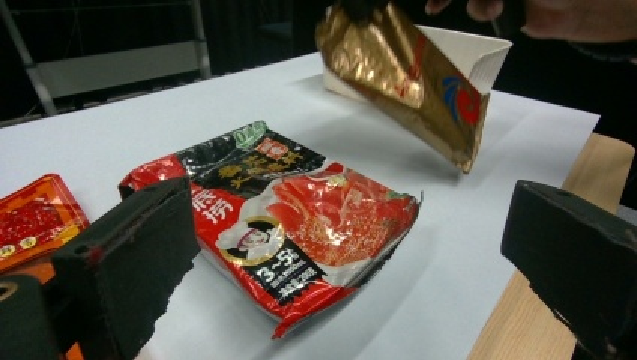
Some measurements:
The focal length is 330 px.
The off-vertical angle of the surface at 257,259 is 81 degrees.
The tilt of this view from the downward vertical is 55 degrees.
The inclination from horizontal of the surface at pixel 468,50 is 86 degrees.
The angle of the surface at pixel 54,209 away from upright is 71 degrees.
